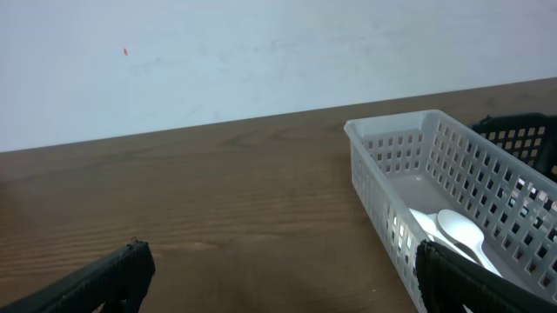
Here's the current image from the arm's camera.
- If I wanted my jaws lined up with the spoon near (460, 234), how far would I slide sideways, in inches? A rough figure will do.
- 7 inches to the right or so.
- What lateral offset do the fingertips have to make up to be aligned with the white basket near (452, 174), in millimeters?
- Close to 206 millimeters to the right.
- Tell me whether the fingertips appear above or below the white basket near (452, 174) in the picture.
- The fingertips appear below the white basket near (452, 174) in the picture.
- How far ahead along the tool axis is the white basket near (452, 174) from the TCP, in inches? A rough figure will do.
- 9 inches.
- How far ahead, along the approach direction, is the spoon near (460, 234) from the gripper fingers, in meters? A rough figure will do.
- It's 0.15 meters.
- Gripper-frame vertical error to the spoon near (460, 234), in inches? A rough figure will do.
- The gripper should go 5 inches down.
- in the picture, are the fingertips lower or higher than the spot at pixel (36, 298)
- In the picture, the fingertips appear higher than the spot at pixel (36, 298).
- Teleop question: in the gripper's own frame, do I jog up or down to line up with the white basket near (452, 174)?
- It's down.
